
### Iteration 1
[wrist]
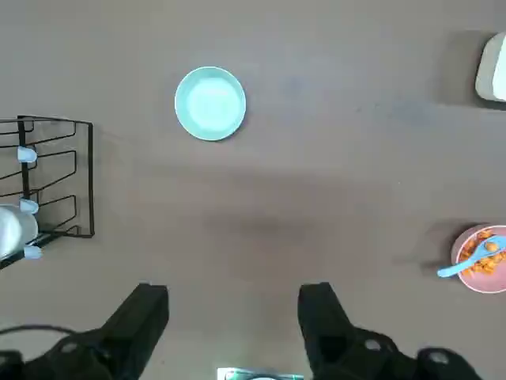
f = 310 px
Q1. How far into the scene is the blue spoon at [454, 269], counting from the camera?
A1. 55.9 centimeters.

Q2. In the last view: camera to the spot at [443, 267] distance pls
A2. 62.3 centimeters.


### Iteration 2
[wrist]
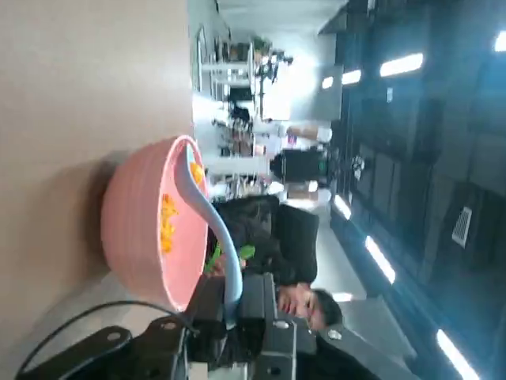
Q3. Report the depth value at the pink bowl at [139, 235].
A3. 18.2 centimeters.

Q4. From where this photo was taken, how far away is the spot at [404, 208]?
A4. 537.8 centimeters.

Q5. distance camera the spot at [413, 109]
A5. 502.1 centimeters.

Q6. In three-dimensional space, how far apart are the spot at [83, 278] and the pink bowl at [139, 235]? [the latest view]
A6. 5.6 centimeters.


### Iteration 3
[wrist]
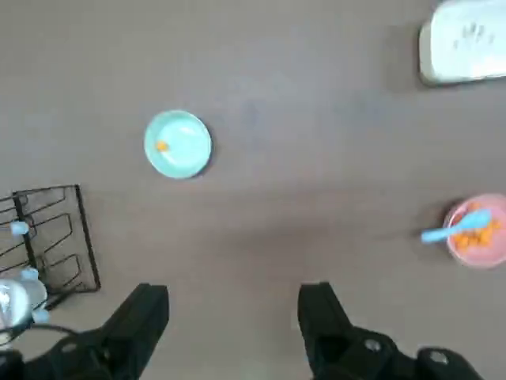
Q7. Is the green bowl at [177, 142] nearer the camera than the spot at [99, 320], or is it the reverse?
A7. The green bowl at [177, 142].

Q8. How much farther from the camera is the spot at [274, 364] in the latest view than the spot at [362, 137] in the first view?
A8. 12.0 centimeters.

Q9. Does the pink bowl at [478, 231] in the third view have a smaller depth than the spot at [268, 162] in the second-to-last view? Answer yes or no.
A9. Yes.

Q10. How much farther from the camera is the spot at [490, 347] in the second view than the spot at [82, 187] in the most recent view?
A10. 278.3 centimeters.

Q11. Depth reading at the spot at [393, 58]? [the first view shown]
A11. 52.8 centimeters.

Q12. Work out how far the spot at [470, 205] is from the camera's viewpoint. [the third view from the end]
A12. 58.9 centimeters.

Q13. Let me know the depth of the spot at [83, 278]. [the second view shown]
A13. 20.0 centimeters.

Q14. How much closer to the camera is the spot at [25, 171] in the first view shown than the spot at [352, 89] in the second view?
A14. 656.0 centimeters.

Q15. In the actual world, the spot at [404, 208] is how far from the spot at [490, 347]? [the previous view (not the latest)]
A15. 246.1 centimeters.

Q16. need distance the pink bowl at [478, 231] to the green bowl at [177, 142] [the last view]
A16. 60.0 centimeters.

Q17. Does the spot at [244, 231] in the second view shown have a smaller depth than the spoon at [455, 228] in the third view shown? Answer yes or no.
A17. No.

